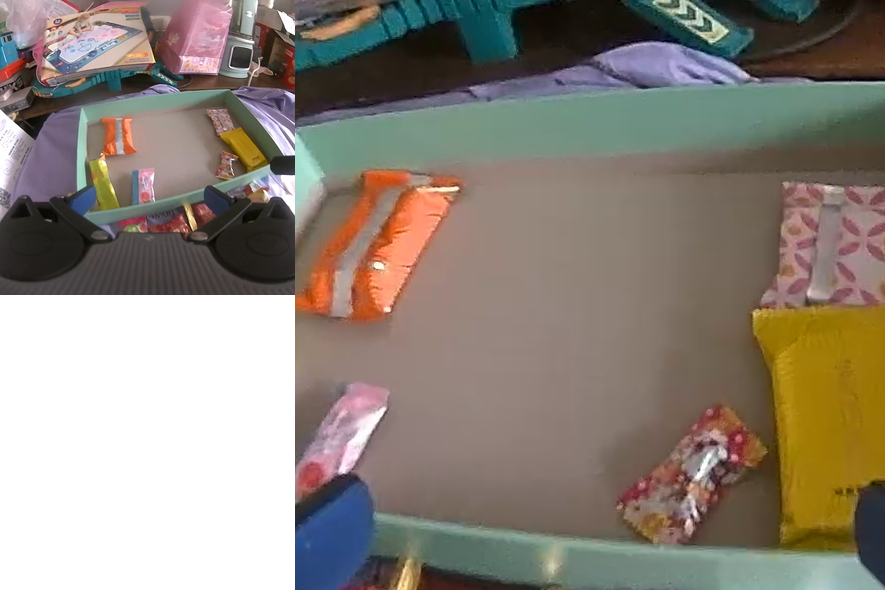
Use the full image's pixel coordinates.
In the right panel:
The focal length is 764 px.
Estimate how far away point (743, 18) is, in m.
0.498
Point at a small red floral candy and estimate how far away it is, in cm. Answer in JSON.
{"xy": [691, 473], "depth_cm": 29.0}
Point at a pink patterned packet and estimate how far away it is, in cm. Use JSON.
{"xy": [839, 245], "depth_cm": 34.8}
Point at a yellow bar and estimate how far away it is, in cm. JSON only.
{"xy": [854, 421], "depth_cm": 28.0}
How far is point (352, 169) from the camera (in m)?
0.464
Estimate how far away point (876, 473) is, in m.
0.265
